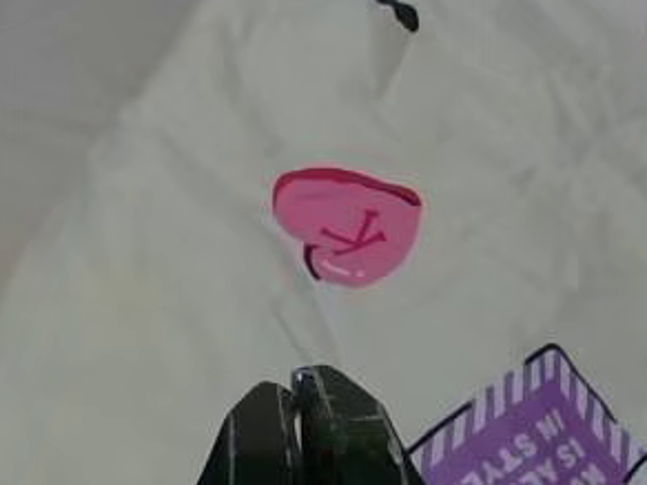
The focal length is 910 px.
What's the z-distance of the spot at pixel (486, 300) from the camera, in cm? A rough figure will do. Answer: Approximately 39 cm.
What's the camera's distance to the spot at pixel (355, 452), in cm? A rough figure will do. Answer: About 8 cm from the camera.
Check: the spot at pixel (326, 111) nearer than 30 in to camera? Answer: Yes.
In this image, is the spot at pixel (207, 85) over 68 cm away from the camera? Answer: No.
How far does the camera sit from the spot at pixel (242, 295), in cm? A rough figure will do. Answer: 38 cm from the camera.
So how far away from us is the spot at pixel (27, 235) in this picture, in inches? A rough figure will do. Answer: It's 17 in away.
